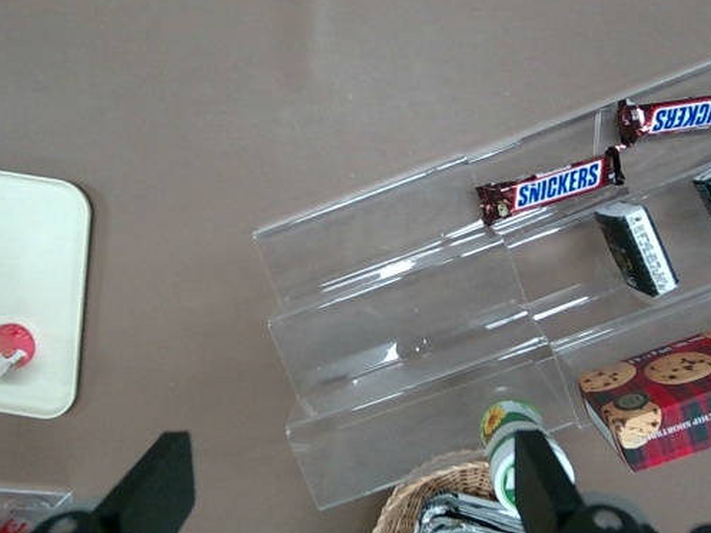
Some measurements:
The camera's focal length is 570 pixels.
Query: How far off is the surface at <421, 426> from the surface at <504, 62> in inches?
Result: 13.9 inches
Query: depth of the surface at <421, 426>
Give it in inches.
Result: 19.8 inches
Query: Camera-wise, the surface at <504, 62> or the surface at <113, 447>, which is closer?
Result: the surface at <504, 62>
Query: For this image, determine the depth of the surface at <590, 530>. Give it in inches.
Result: 3.8 inches
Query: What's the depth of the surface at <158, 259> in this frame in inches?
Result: 23.6 inches
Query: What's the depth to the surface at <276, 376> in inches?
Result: 24.2 inches
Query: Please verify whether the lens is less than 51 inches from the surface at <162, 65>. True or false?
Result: true
